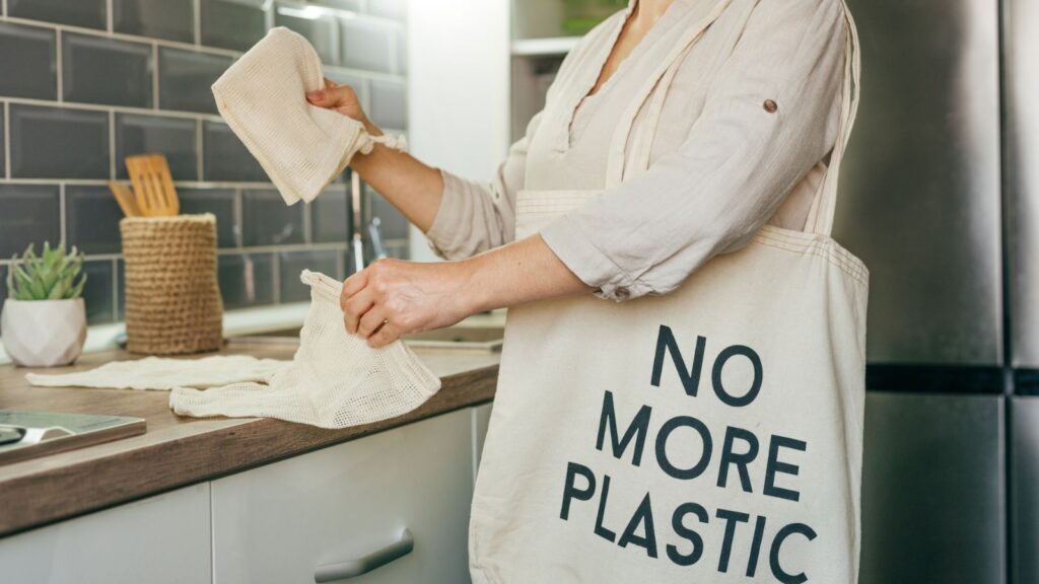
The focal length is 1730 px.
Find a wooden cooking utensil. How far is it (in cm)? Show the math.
Location: (153, 185)
Edge pixels: (139, 156), (166, 216)
Size in the image = √((166 - 139)² + (216 - 156)²) = 66 px
Actual size ≈ 8.7 cm
Distance = focal length × actual size / size in the image = 1730 × 8.7 / 66 = 228.0 cm
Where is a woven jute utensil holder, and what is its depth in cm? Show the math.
Location: (171, 285)
Edge pixels: (166, 217), (177, 353)
Size in the image = √((177 - 166)² + (353 - 217)²) = 136 px
Actual size ≈ 17.6 cm
Distance = focal length × actual size / size in the image = 1730 × 17.6 / 136 = 223.9 cm
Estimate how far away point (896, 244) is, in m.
2.33
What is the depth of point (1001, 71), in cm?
228.0
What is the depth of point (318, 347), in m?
1.80
